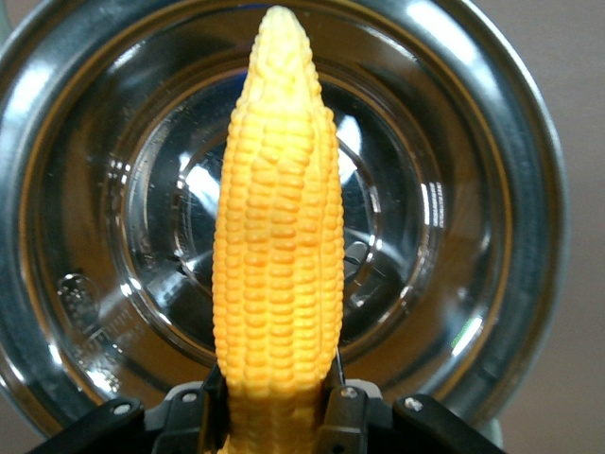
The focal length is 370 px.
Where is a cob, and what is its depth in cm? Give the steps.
Pixel: (278, 279)
Endpoints: (217, 229), (341, 232)
Span in the image = sqrt((341 - 217)^2 + (232 - 229)^2) = 124 px
Physical span ≈ 4.1 cm
Depth = focal length * physical span / span in the image = 370 * 4.1 / 124 = 12.2 cm
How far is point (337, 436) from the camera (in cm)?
8.8
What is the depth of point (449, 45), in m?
0.163
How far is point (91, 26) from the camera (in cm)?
14.5
